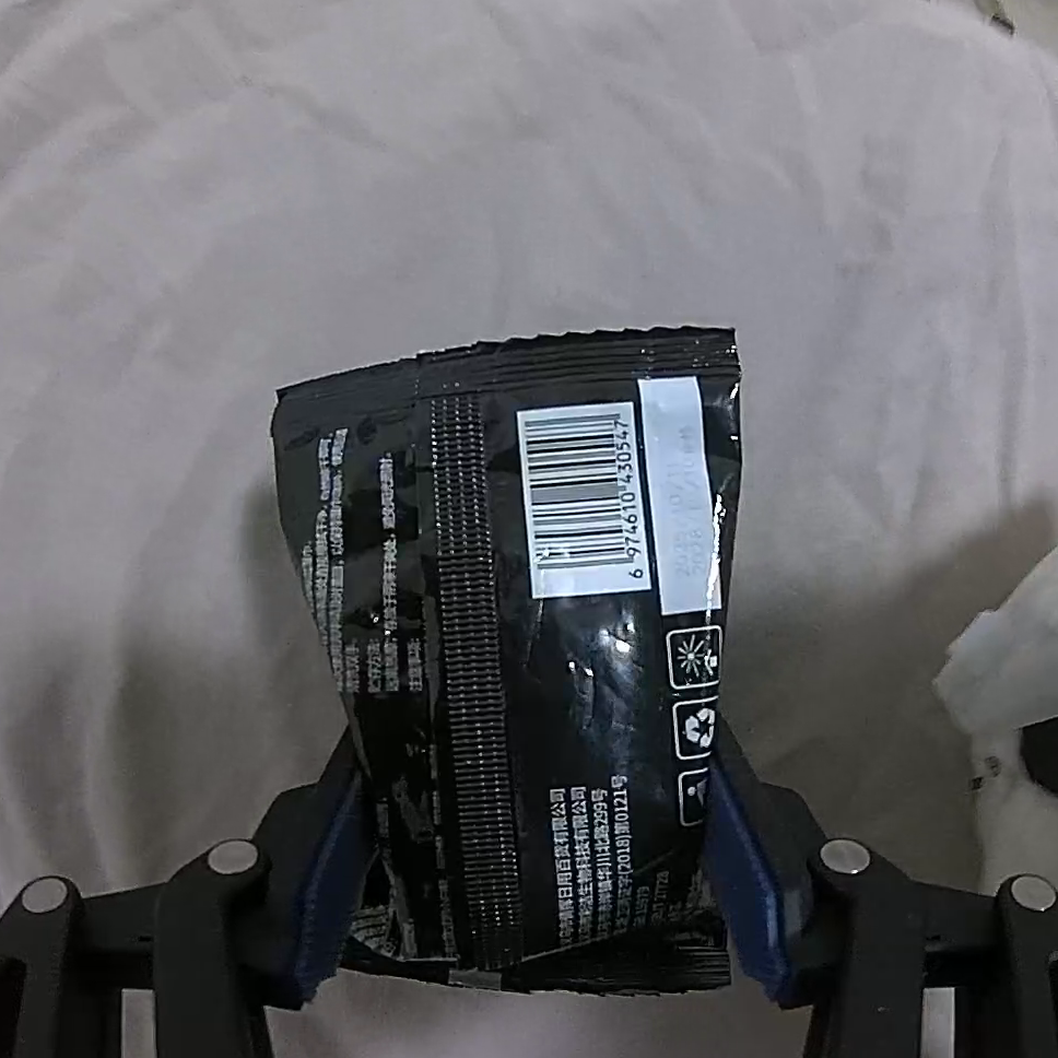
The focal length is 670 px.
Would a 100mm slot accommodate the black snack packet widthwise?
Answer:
Yes
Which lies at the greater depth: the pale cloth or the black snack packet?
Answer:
The pale cloth
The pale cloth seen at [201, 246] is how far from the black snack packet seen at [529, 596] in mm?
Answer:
190mm
